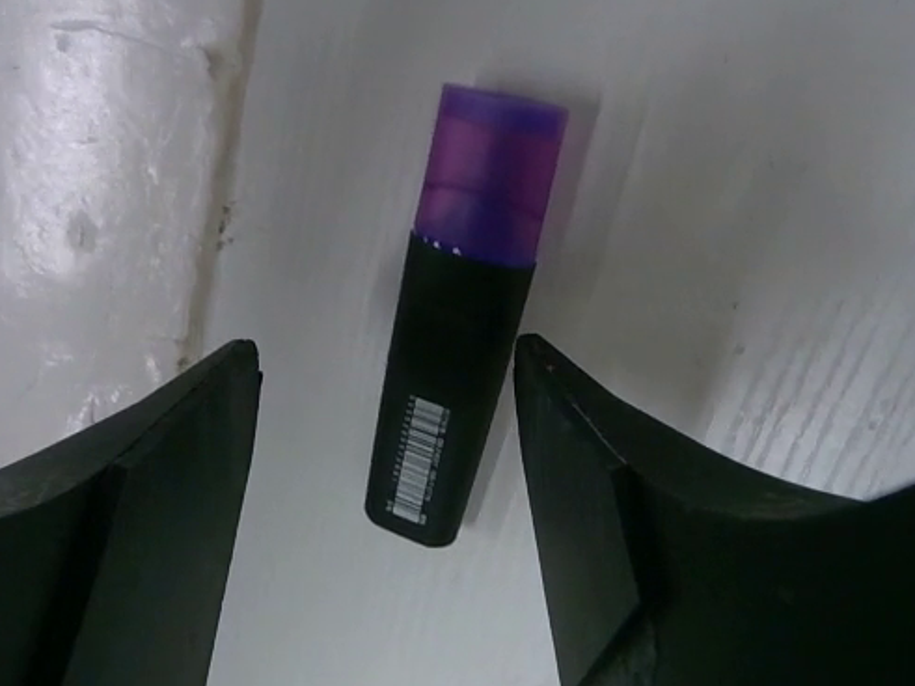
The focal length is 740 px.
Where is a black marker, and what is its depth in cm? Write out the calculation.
Location: (496, 142)
Edge pixels: (397, 304), (517, 331)
Span in the image = √((517 - 397)² + (331 - 304)²) = 123 px
Real span ≈ 2.6 cm
Depth = focal length × real span / span in the image = 740 × 2.6 / 123 = 15.6 cm
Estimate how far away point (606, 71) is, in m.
0.145
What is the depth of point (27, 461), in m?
0.088
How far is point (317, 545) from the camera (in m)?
0.196
